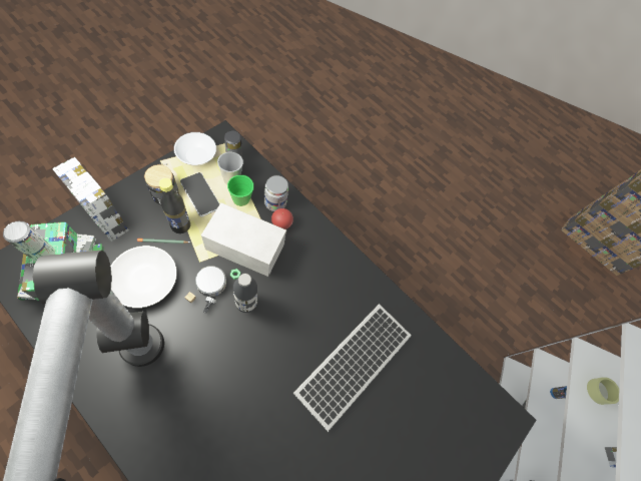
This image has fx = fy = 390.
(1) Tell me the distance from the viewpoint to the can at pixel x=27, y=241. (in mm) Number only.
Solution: 874
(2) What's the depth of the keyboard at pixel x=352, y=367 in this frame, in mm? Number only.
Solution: 1077
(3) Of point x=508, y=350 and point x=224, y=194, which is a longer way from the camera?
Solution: point x=508, y=350
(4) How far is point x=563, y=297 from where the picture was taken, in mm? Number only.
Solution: 2170
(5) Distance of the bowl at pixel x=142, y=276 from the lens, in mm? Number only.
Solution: 1109
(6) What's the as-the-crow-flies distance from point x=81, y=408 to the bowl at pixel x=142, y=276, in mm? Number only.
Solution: 357
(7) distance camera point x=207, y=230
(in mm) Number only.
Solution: 1095
